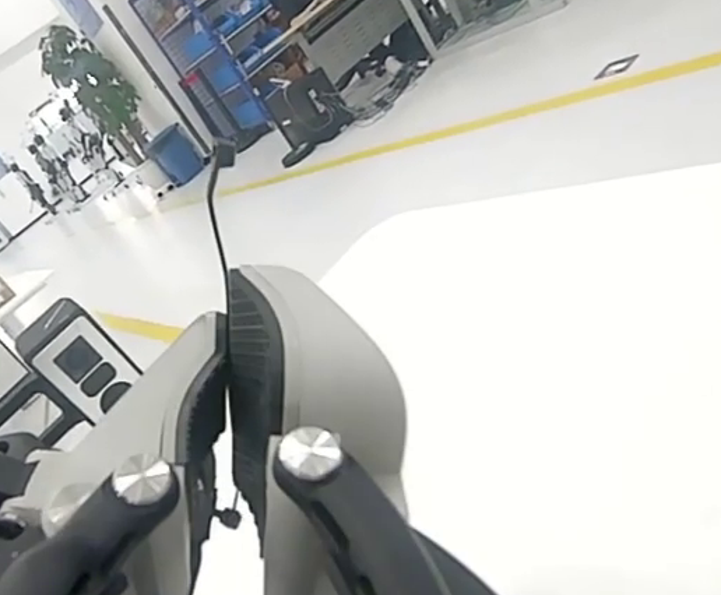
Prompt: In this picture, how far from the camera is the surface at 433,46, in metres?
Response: It's about 4.22 metres away.

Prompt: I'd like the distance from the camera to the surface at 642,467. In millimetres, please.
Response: Maybe 357 millimetres.

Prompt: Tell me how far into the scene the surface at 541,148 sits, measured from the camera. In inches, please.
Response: About 96 inches from the camera.

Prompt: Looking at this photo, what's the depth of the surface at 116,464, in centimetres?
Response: It's 8 centimetres away.

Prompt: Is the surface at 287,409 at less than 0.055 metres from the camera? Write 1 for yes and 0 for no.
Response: 0

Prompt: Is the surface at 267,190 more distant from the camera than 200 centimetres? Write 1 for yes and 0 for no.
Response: 1

